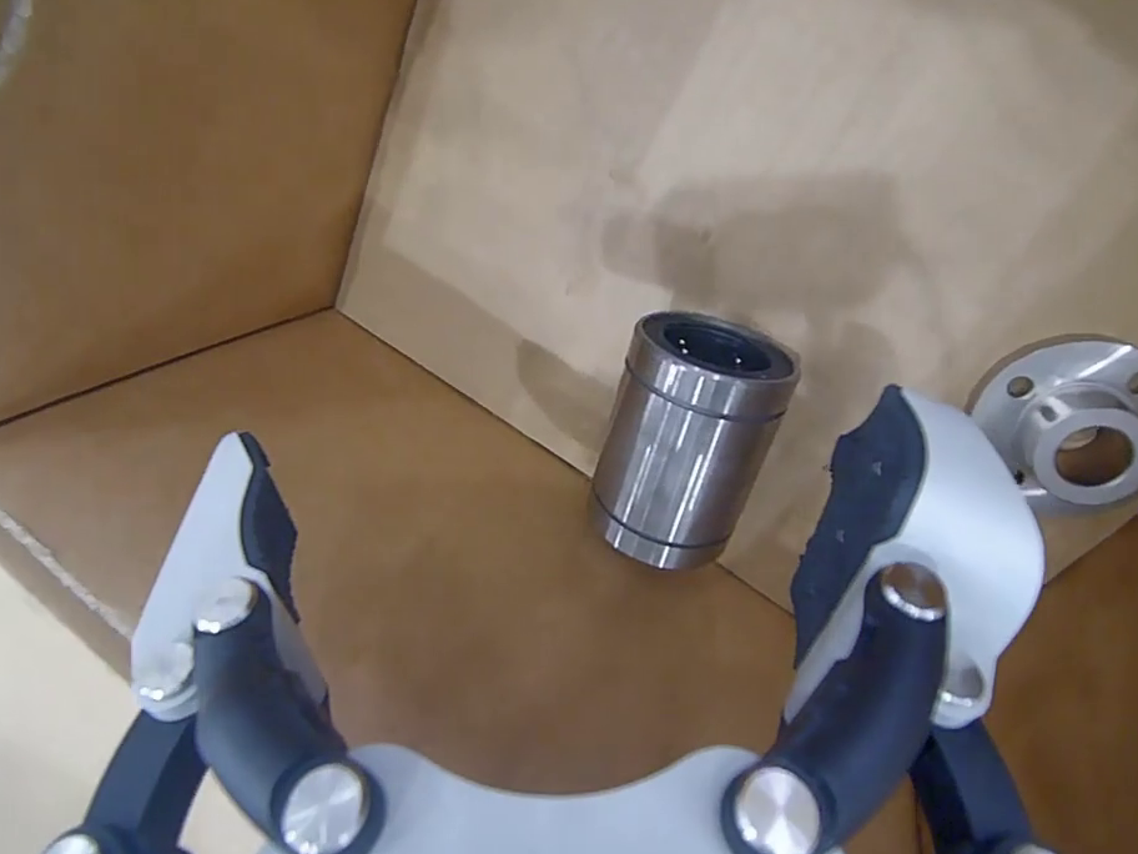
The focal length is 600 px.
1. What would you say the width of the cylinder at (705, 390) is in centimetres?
Roughly 4.4cm.
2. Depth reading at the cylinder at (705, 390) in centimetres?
Roughly 15.2cm.
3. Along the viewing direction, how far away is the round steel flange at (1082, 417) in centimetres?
Roughly 16.0cm.
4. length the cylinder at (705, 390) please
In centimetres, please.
Roughly 7.6cm.
